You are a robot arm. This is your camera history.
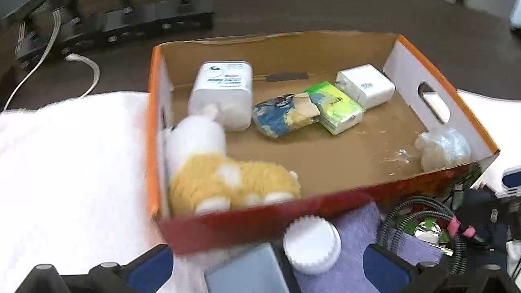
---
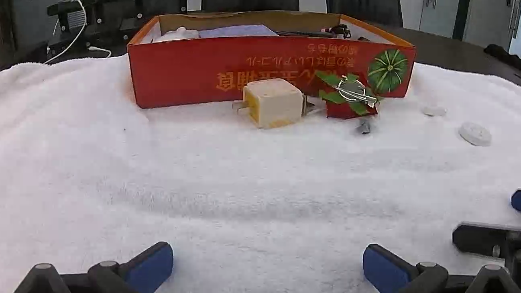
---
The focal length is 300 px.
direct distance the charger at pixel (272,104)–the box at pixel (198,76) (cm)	8.4
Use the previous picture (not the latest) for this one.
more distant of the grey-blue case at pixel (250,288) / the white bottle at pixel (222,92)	white bottle
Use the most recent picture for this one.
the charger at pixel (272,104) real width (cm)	5.3
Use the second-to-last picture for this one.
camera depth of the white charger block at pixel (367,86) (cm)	34.1
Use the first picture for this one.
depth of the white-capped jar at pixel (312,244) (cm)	19.6
